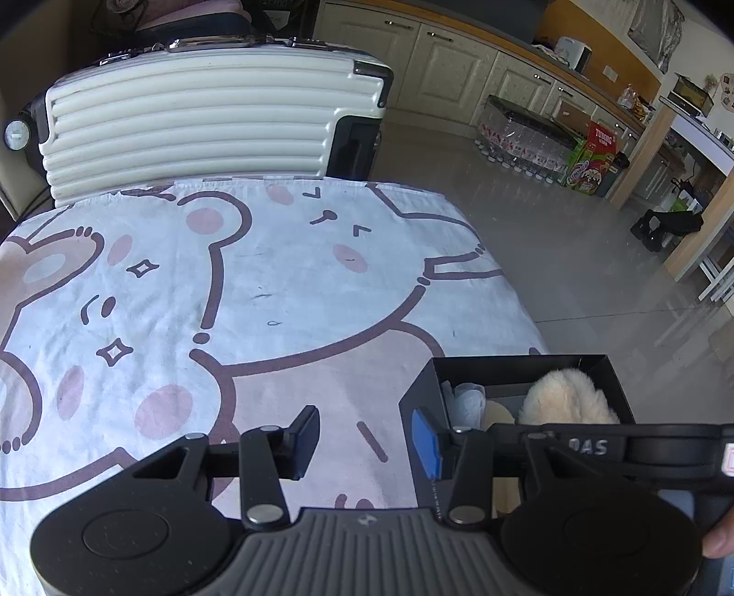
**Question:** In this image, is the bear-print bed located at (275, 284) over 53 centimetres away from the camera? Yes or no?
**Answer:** No.

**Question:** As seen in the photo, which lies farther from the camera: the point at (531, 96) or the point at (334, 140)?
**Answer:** The point at (531, 96).

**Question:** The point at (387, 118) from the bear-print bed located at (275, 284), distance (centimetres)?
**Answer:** 116.3 centimetres.

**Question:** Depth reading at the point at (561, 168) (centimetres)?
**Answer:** 117.6 centimetres.

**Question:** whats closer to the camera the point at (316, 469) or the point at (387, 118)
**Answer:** The point at (316, 469).

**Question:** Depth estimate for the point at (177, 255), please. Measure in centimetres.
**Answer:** 31.2 centimetres.

